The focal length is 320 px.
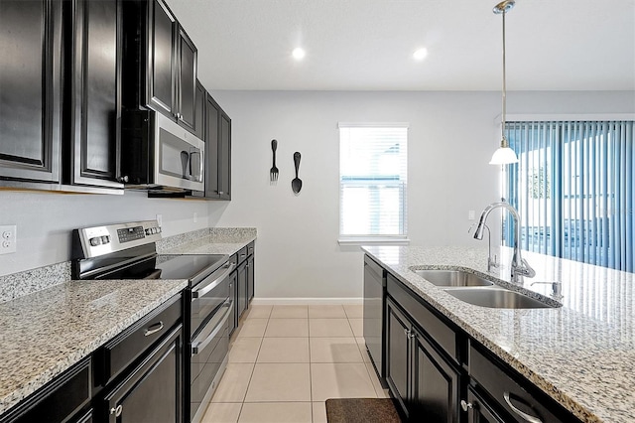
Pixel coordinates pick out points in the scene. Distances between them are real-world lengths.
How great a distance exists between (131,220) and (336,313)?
2.48 meters

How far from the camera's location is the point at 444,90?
412cm

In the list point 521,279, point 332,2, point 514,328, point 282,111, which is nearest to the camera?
point 514,328

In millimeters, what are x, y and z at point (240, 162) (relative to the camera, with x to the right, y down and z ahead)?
(-990, -632, 4113)

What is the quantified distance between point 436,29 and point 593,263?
11.7ft

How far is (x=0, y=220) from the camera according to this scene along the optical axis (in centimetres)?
126

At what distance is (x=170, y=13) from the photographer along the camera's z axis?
73.2 inches

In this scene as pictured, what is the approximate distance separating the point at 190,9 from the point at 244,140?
1.80 m

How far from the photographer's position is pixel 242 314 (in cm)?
337

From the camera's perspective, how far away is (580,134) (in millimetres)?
4066

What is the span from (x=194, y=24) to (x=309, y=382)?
296cm

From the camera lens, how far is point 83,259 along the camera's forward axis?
1647 millimetres

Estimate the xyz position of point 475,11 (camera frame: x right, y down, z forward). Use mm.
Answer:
(1217, -1537, 2457)

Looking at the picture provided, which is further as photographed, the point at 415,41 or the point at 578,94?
the point at 578,94

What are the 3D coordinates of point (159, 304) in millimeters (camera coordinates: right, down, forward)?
(-639, 375, 1291)

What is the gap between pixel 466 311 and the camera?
1.12m

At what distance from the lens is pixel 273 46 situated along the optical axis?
2.98 metres

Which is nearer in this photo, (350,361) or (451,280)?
(451,280)

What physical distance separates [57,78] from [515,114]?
15.1 feet

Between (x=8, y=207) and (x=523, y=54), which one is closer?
(x=8, y=207)

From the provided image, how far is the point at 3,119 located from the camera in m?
0.92

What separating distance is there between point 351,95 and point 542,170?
259 centimetres

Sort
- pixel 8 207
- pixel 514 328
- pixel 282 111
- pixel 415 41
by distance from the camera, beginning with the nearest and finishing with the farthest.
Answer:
pixel 514 328
pixel 8 207
pixel 415 41
pixel 282 111
